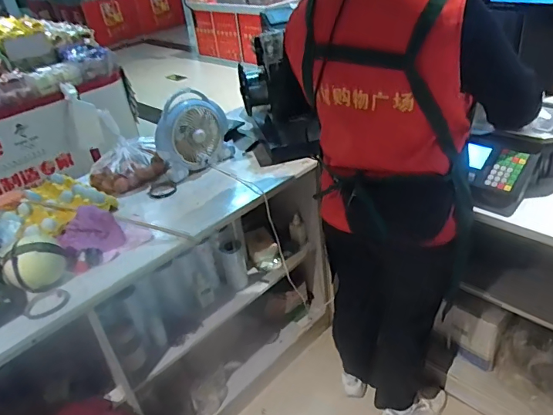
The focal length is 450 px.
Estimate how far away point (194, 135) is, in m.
1.23
